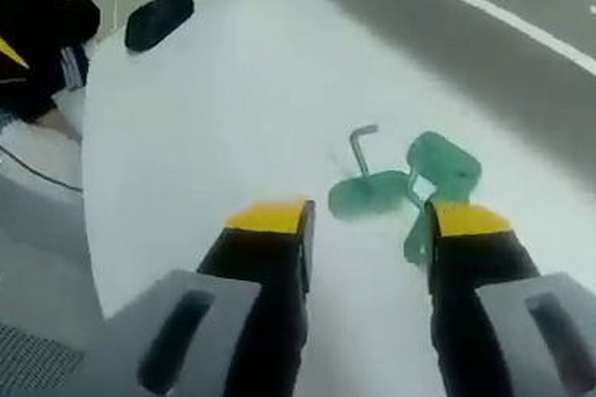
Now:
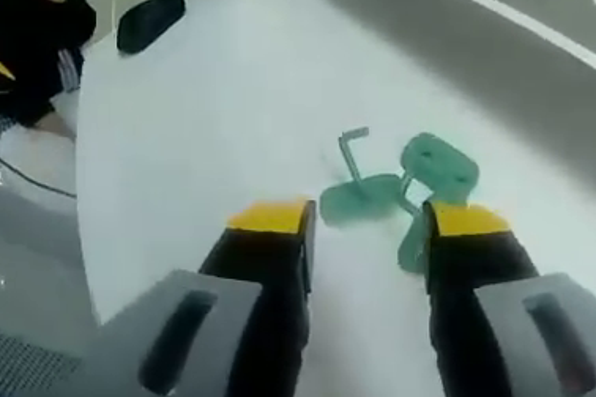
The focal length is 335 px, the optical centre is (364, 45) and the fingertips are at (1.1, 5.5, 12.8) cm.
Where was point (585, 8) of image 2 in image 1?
[583, 16]
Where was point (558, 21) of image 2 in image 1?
[557, 27]
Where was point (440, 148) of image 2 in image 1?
[444, 147]
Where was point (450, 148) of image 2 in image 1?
[453, 147]
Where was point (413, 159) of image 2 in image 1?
[419, 156]
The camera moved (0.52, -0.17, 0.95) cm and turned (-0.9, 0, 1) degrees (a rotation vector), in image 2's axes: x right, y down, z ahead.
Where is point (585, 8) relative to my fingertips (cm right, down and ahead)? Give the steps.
Same point in image 1: (583, 16)
Lens distortion: too large to triangulate
Estimated depth ≈ 18.2 cm
Right of the camera ≈ 14.4 cm
Down from the camera ≈ -2.4 cm
Offset = (right, down, depth) - fingertips = (14.4, -2.4, 18.2) - (1.1, 5.5, 12.8) = (13.3, -7.9, 5.4) cm
Would closing now pinch that exact spot? no
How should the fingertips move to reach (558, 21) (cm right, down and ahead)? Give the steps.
Same point in image 1: (557, 27)
Lens distortion: too large to triangulate
Estimated depth ≈ 20.7 cm
Right of the camera ≈ 13.7 cm
Down from the camera ≈ -1.7 cm
Offset = (right, down, depth) - fingertips = (13.7, -1.7, 20.7) - (1.1, 5.5, 12.8) = (12.6, -7.2, 7.9) cm
Would closing now pinch that exact spot? no
